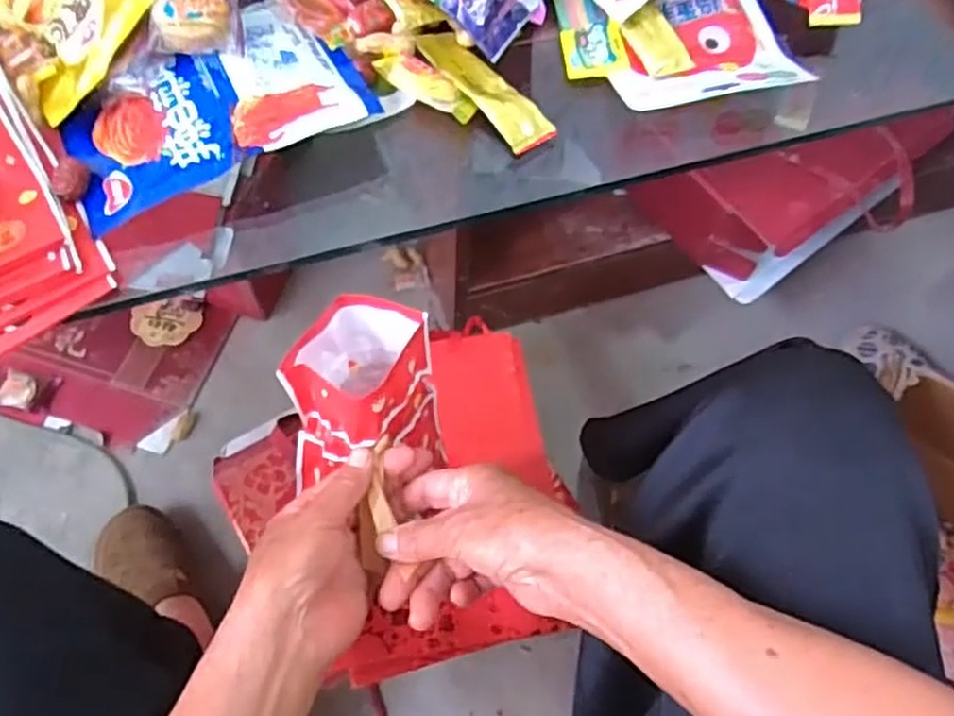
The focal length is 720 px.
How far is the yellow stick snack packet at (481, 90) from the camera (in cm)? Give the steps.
Opposite edges: (436, 33), (539, 145)
Physical size ≈ 9.6 cm
Size in the image = √((539 − 436)² + (145 − 33)²) = 152 px
Distance from the camera = focal length × physical size ÷ size in the image = 720 × 9.6 ÷ 152 = 45.5 cm
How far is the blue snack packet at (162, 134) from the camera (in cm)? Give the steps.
Opposite edges: (69, 155), (228, 75)
Physical size ≈ 10.3 cm
Size in the image = √((228 − 69)² + (155 − 75)²) = 178 px
Distance from the camera = focal length × physical size ÷ size in the image = 720 × 10.3 ÷ 178 = 41.7 cm
